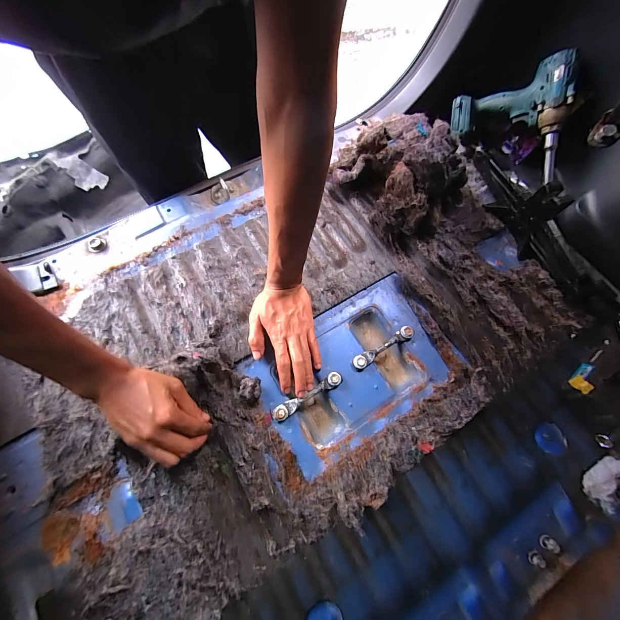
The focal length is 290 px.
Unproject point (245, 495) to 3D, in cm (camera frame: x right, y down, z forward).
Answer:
(-9.3, 26.5, 42.0)

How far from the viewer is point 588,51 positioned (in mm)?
485

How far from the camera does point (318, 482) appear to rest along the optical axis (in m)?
0.427

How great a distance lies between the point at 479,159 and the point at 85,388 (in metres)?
0.789

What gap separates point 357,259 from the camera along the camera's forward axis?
56.3cm

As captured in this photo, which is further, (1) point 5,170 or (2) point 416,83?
(1) point 5,170

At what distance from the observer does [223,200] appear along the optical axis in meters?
0.633

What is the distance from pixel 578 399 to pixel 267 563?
1.669 feet

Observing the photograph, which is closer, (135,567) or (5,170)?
(135,567)

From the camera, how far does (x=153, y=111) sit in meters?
0.546

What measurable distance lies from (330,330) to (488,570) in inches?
15.82

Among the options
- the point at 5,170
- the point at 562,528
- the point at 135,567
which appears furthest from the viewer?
the point at 5,170

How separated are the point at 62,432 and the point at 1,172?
5.520 ft

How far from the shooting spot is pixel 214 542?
1.294ft

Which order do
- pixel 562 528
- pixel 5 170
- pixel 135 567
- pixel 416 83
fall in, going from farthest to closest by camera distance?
pixel 5 170
pixel 416 83
pixel 562 528
pixel 135 567

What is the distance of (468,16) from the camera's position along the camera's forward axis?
20.90 inches

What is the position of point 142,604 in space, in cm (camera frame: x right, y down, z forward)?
(-20.9, 36.7, 36.6)

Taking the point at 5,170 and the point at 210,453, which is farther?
the point at 5,170

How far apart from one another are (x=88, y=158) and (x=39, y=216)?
0.331m

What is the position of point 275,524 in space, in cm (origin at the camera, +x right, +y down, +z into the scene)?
(-4.7, 29.2, 40.1)

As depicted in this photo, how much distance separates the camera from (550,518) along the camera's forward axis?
17.14 inches

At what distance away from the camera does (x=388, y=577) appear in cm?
38.7

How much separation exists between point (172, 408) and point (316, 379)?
0.713ft
